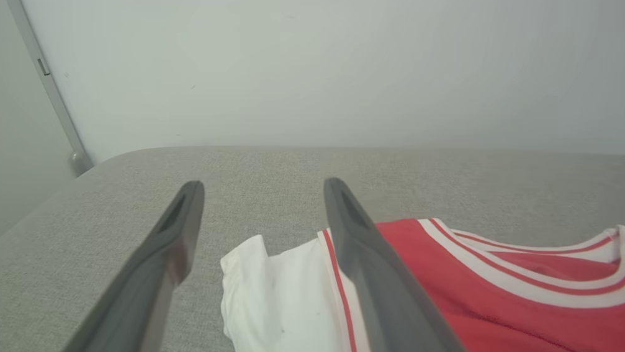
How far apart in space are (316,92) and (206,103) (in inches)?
9.09

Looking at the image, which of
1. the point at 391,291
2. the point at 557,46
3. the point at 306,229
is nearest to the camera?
the point at 391,291

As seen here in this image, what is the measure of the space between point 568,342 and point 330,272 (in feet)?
0.468

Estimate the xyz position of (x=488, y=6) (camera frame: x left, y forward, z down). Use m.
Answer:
(-0.275, 0.489, -0.266)

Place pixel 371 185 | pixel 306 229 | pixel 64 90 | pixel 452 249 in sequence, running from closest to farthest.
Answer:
pixel 452 249
pixel 306 229
pixel 371 185
pixel 64 90

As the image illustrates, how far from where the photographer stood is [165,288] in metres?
0.071

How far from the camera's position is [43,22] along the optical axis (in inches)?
21.21

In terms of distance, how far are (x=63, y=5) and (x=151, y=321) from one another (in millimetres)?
739

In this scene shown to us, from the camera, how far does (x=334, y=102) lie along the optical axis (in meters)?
0.587

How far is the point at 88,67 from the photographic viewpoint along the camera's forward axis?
58.6cm

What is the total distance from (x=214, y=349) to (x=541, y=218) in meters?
0.295

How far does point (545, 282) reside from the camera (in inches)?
8.31

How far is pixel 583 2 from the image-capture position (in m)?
0.476

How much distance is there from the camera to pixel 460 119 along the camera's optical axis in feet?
1.928

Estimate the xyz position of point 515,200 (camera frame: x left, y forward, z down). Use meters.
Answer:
(-0.196, 0.314, 0.024)

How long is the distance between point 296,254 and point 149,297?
0.191 m

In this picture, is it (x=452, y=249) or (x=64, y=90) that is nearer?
(x=452, y=249)

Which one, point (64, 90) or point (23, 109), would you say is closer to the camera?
point (23, 109)

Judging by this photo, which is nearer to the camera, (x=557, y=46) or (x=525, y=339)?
(x=525, y=339)

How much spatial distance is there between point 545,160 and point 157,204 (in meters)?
0.462

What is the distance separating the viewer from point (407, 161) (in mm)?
393

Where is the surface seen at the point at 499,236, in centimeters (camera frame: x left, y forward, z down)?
(-15.5, 27.0, 5.0)

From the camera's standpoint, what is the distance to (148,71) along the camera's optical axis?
22.93 inches
